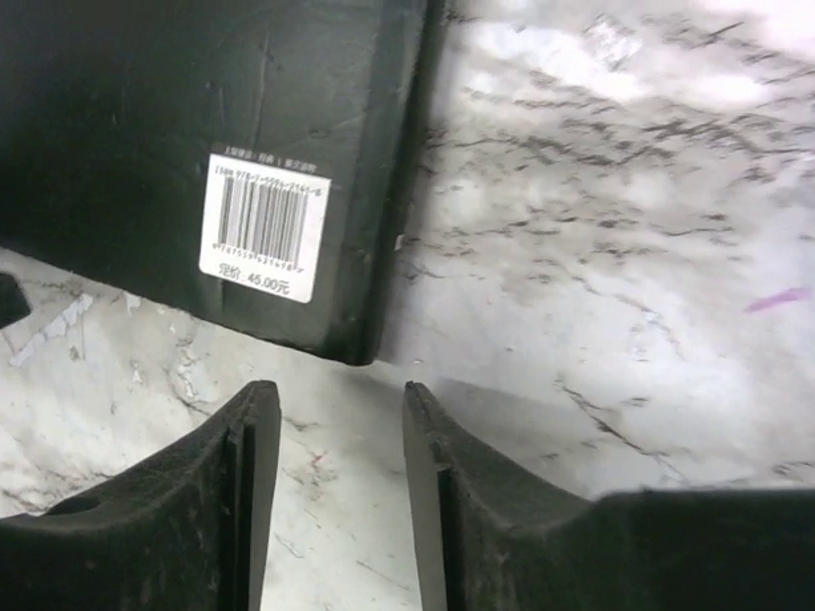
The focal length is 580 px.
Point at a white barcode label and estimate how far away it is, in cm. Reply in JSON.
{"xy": [263, 202], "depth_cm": 14.6}
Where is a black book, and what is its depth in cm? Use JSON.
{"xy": [197, 126], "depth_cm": 14.9}
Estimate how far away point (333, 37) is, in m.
0.13
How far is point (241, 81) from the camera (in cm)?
14.1
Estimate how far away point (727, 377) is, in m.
0.13
